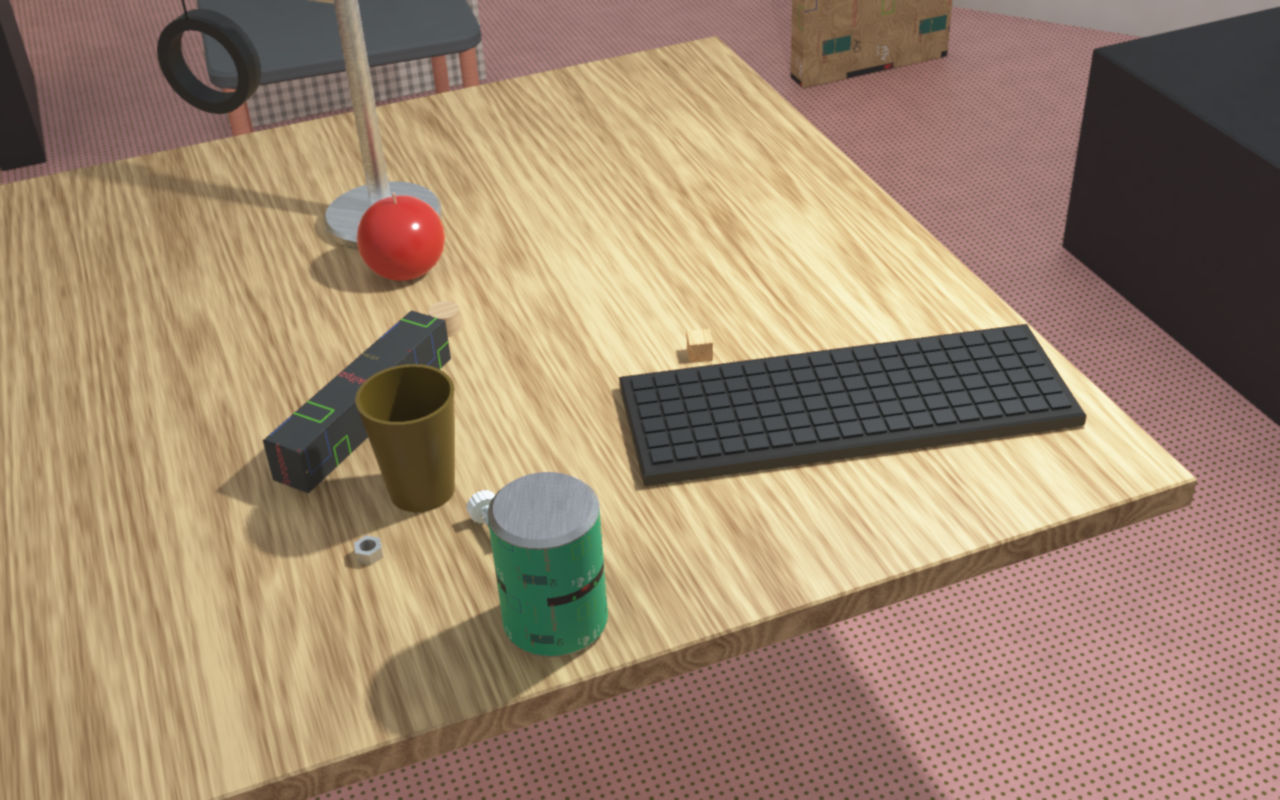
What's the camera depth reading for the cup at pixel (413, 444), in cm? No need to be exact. 107 cm
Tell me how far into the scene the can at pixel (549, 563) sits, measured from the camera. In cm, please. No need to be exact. 94 cm
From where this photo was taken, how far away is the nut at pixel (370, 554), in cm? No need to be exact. 107 cm
